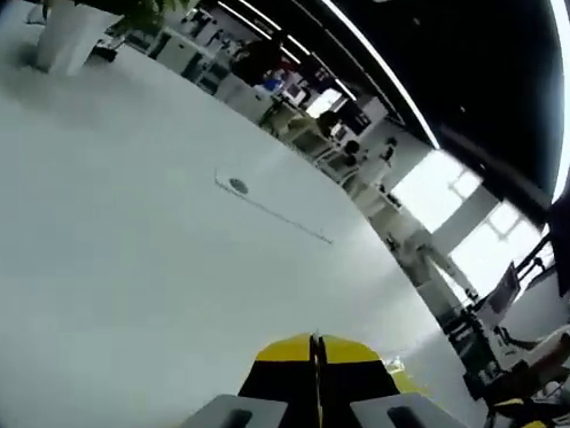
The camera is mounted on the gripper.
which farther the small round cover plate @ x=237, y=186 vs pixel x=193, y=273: the small round cover plate @ x=237, y=186
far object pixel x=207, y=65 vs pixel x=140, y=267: pixel x=207, y=65
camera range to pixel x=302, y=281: 33.5 centimeters
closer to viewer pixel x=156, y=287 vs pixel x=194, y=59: pixel x=156, y=287
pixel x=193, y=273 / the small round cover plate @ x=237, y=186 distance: 22.9 centimeters
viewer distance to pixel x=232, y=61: 239.7 centimeters
